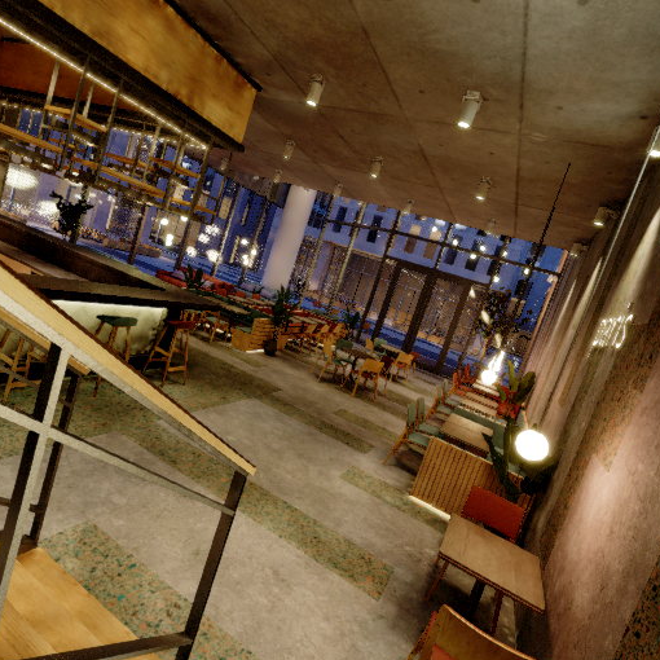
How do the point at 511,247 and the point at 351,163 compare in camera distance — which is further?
the point at 511,247

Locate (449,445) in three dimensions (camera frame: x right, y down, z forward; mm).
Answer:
(1384, 1337, 4856)

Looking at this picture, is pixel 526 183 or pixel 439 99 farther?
pixel 526 183

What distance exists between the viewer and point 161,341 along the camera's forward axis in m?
6.37

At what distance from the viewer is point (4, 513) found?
112 inches

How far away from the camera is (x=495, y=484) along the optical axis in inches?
184

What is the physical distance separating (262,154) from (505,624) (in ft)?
34.0

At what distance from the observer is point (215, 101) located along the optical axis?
563cm

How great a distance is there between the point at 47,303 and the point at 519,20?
13.1 ft

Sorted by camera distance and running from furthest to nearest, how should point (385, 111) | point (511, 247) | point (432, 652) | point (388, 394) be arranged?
point (511, 247) → point (388, 394) → point (385, 111) → point (432, 652)

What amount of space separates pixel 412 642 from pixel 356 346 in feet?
42.4

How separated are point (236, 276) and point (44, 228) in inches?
578

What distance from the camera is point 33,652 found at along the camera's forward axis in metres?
1.62

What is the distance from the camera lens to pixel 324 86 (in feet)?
17.3

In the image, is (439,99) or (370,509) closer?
(370,509)

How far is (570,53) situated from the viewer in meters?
3.44

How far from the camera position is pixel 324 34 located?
4.29 metres

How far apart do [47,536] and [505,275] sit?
38454mm

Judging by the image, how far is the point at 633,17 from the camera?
2.89 metres

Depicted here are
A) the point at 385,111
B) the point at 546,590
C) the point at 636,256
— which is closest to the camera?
the point at 546,590

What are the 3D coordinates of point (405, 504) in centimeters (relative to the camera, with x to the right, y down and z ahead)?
(87, 201, 486)

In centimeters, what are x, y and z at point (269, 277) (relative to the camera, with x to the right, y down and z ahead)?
(-273, -239, 1862)

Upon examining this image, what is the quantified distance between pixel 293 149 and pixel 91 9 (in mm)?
4844
